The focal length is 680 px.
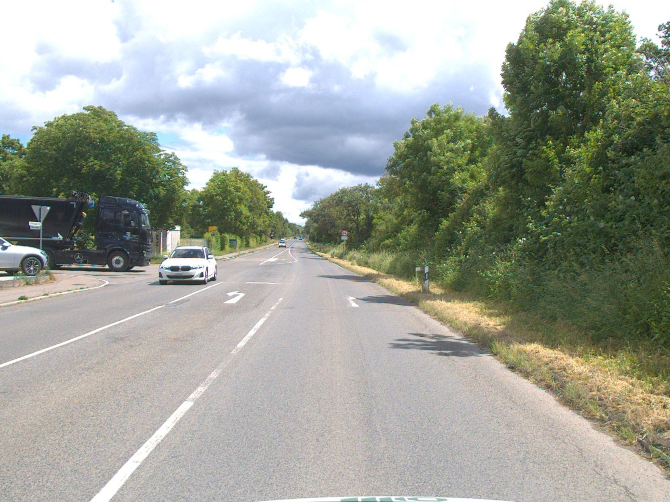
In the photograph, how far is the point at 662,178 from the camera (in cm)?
1172

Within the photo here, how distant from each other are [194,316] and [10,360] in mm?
5516

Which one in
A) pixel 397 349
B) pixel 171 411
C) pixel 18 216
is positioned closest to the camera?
pixel 171 411

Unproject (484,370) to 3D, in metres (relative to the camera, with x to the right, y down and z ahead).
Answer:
(1.90, 1.45, 8.53)

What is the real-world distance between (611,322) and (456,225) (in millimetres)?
20599

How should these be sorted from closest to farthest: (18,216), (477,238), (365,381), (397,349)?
(365,381) → (397,349) → (477,238) → (18,216)

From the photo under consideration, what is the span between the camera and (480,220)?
28.1m

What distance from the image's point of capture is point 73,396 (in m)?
6.83

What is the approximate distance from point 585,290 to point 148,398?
29.3 feet

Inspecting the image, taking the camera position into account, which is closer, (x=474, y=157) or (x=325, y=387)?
(x=325, y=387)

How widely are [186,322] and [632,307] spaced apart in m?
8.17

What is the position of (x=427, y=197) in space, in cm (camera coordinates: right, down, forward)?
(498, -275, 3620)

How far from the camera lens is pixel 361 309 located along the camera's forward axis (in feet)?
56.1

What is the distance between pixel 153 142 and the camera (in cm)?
4714

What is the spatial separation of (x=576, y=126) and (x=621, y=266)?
11.4 metres

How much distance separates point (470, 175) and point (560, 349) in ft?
86.2

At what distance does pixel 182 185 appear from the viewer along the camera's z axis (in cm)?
4881

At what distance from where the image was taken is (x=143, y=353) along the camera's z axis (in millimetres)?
9495

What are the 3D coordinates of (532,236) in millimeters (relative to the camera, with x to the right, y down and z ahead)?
(5700, -402, 19297)

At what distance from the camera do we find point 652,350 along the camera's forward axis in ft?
29.1

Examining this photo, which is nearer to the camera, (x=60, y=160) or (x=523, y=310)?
(x=523, y=310)

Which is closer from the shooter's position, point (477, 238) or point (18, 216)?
point (477, 238)

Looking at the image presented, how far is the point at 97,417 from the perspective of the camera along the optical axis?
19.5ft
